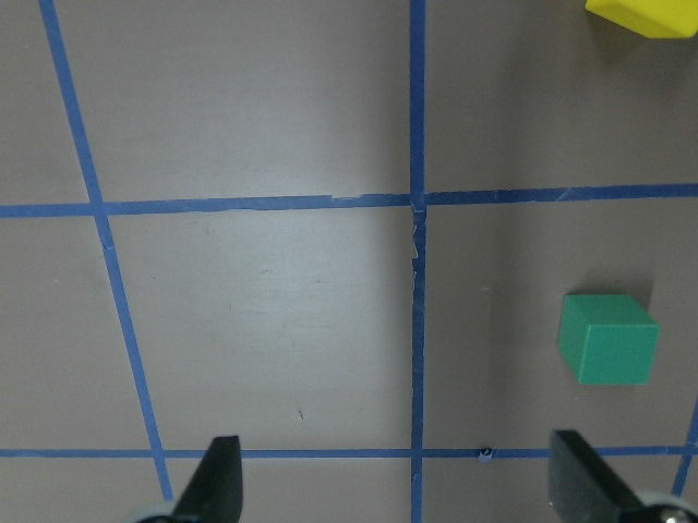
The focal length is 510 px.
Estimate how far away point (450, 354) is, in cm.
41.9
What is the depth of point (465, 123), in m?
0.347
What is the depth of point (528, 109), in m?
0.341
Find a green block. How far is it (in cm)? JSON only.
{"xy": [606, 343], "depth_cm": 35.2}
